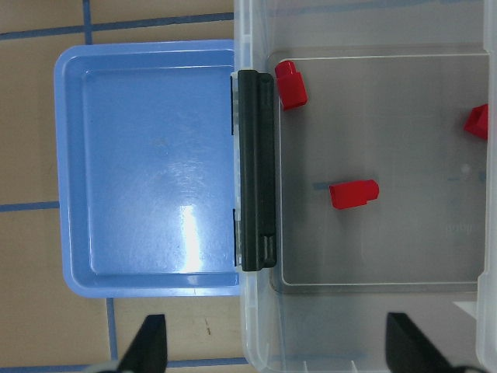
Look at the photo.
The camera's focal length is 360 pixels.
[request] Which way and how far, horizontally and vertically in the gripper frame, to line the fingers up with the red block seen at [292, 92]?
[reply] Right: 4.0 cm; up: 14.6 cm
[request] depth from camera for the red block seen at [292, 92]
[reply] 45.5 cm
